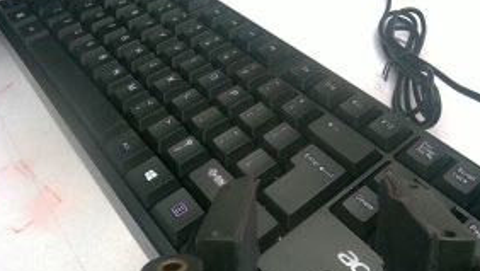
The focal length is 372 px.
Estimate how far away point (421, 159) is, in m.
0.160
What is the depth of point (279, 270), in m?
0.137
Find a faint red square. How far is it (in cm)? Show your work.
Pixel: (14, 195)
Endpoints: (0, 213), (33, 177)
Span in pixels = √((33 - 0)² + (213 - 177)²) = 49 px
True span ≈ 2.3 cm
Depth = focal length · true span / span in pixels = 372 · 2.3 / 49 = 17.5 cm
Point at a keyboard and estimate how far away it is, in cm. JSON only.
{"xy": [181, 84], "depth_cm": 19.7}
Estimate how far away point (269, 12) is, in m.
0.282
